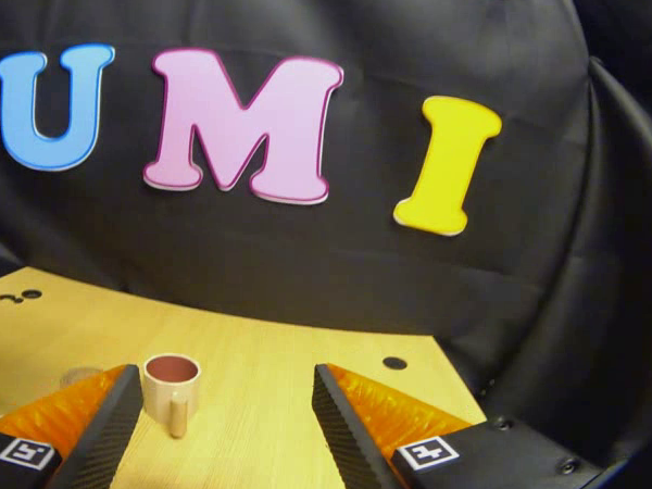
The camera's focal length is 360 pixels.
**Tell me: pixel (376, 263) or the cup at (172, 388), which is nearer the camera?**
The cup at (172, 388) is the nearer one.

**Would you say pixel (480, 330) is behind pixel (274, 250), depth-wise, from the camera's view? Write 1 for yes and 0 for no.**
1

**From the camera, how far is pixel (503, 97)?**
It's about 61.9 cm away.

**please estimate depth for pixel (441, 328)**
The depth is 81.3 cm.

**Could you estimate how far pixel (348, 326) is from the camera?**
About 79.5 cm.

